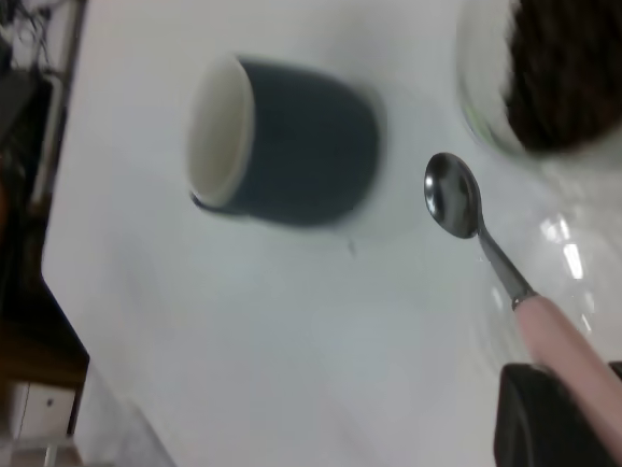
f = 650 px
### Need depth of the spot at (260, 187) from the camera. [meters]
0.342 m or so.

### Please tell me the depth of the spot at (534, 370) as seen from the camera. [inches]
That's 4.7 in.

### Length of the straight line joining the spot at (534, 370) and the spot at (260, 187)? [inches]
Estimated: 9.4 in.

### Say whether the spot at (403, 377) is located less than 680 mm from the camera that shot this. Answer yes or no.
yes

